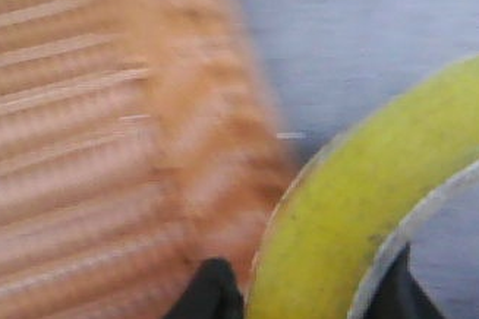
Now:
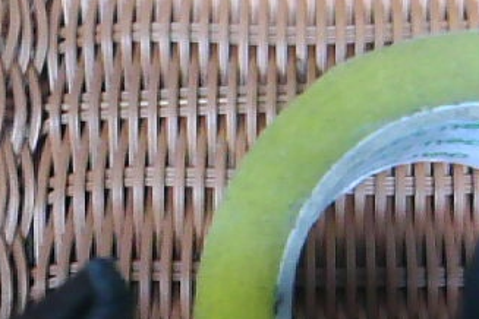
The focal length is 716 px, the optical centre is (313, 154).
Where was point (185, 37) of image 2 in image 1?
out of view
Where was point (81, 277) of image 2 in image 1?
on the gripper
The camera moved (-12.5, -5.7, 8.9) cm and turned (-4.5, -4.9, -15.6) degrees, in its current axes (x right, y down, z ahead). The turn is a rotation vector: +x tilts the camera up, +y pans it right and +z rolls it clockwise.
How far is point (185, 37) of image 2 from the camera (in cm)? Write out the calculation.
Same point in image 1: out of view, so can't triangulate
Estimated depth ≈ 20.2 cm
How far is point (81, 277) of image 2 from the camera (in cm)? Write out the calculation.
Same point in image 1: it moves with the camera, so can't triangulate
Estimated depth ≈ 10.0 cm
